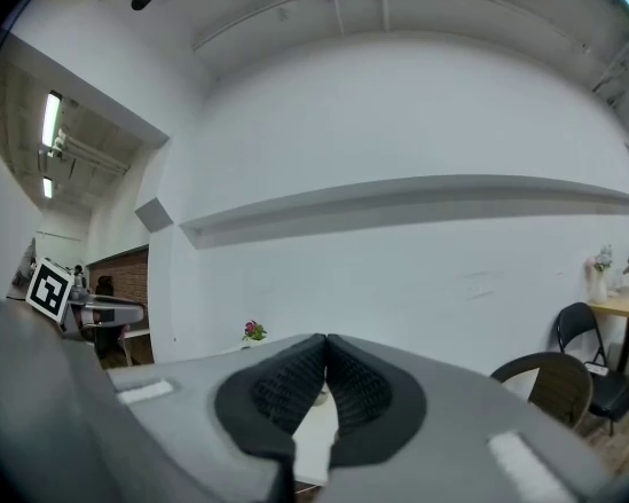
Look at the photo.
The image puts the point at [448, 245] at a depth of 68.1 centimeters.
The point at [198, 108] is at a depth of 113.2 centimeters.
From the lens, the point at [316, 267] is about 86.0 centimeters away.
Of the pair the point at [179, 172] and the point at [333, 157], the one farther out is the point at [179, 172].
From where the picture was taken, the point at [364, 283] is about 77.9 centimeters away.
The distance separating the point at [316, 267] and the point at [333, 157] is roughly 53.2 centimeters.
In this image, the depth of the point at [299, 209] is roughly 93.3 centimeters.
